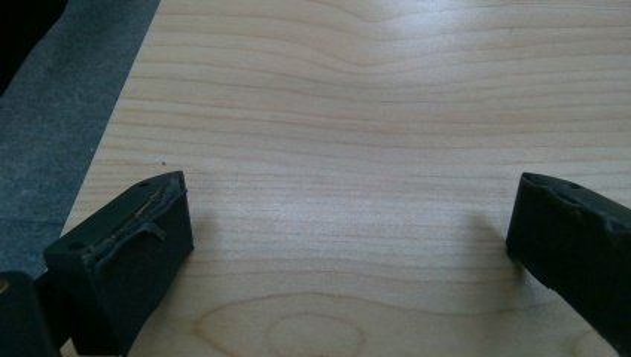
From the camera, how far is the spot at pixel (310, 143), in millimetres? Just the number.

90

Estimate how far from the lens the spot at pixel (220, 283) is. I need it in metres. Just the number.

0.072

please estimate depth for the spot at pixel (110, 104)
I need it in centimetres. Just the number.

59.0

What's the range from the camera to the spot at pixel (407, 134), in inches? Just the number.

3.6

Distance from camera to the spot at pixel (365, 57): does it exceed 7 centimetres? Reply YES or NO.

YES.

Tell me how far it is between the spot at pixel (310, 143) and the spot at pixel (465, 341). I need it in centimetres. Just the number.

5.9

